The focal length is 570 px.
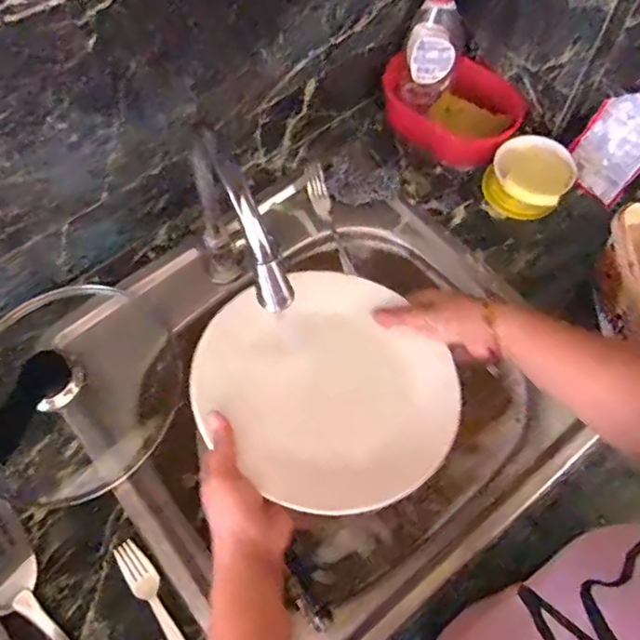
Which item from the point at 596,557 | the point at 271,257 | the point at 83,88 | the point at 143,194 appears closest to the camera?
the point at 596,557

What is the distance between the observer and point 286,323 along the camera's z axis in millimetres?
579

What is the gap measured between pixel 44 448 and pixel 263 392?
9.82 inches

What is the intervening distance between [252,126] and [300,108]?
0.07 meters

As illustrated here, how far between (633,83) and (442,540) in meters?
0.55

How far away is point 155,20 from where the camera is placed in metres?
0.52

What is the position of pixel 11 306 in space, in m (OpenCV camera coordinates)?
(-0.362, -0.016, 0.670)

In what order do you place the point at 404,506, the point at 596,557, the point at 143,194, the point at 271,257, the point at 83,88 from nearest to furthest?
the point at 596,557, the point at 271,257, the point at 83,88, the point at 404,506, the point at 143,194

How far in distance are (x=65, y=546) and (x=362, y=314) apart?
0.37m

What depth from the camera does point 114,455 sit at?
601mm

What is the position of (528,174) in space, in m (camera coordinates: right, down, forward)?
(0.246, -0.172, 0.673)

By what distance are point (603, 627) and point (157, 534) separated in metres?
0.41

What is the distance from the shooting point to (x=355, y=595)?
53.7 cm

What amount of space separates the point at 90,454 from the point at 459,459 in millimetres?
389

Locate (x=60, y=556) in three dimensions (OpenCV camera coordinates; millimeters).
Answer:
(-247, 225, 543)

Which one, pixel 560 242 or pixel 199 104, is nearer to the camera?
pixel 199 104

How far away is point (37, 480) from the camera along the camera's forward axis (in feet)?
1.92

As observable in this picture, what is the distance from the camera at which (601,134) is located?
70.6 centimetres

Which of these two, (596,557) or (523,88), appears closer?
(596,557)

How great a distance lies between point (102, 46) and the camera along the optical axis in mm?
504

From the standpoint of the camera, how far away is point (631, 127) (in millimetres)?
680

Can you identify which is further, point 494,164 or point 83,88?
point 494,164

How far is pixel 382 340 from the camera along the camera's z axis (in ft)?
1.92
